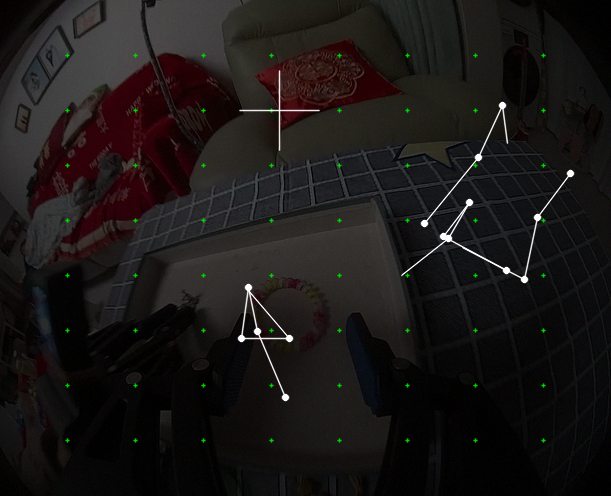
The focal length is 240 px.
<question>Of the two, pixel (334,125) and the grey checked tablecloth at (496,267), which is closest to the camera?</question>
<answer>The grey checked tablecloth at (496,267).</answer>
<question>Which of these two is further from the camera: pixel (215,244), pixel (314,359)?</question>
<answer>Pixel (215,244).</answer>
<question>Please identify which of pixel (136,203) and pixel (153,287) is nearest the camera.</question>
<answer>Pixel (153,287).</answer>
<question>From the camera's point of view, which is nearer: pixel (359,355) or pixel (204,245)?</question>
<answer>Pixel (359,355).</answer>
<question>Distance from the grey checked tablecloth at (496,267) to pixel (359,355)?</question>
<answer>17.2 cm.</answer>
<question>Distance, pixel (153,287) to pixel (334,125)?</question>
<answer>54.9 cm.</answer>
